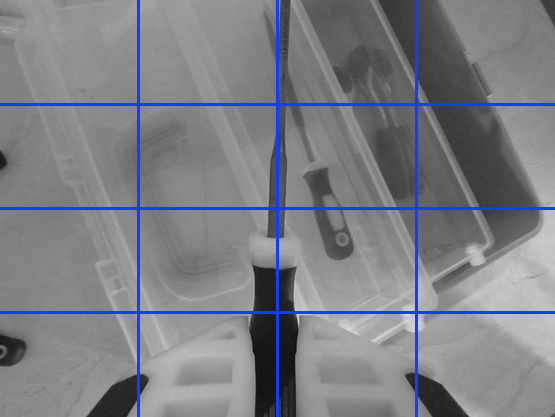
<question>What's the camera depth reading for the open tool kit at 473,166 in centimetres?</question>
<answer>Somewhere near 31.1 centimeters.</answer>
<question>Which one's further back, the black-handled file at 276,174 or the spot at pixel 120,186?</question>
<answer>It would be the spot at pixel 120,186.</answer>
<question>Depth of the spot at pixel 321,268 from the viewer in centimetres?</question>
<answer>About 28.7 centimeters.</answer>
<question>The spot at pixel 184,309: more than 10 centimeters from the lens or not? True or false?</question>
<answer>True</answer>
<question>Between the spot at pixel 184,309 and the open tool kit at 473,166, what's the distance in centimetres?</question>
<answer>The distance is about 28.2 centimeters.</answer>
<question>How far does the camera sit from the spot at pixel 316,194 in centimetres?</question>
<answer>About 21.0 centimeters.</answer>
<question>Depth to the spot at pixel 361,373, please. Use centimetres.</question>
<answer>Around 7.1 centimeters.</answer>
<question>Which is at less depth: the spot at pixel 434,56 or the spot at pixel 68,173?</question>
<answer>The spot at pixel 68,173, by the look of it.</answer>
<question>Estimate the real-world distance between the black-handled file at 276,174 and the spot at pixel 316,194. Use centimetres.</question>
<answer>I get 13.4 centimeters.</answer>
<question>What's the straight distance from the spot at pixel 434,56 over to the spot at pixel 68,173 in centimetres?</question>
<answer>Approximately 32.1 centimeters.</answer>
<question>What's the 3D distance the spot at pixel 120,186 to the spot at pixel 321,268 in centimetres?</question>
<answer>Best guess: 17.3 centimeters.</answer>
